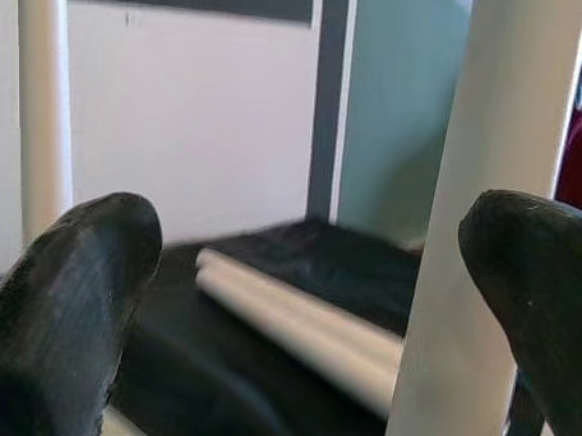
In this image, the depth of the surface at (463, 251) is roughly 10 cm.
Looking through the camera, the surface at (261, 64) is about 82 cm away.
The actual distance between the surface at (261, 64) and the surface at (514, 344) is close to 78 cm.
The distance from the camera to the surface at (530, 139) is 14 cm.
In the real scene, the surface at (257, 393) and the surface at (463, 251) are separated by 39 cm, point to point.
The surface at (514, 344) has a depth from the camera of 9 cm.
Weighing the surface at (275, 54) against the surface at (257, 393) for camera distance, the nearer is the surface at (257, 393).
The surface at (95, 255) sits 7 cm from the camera.
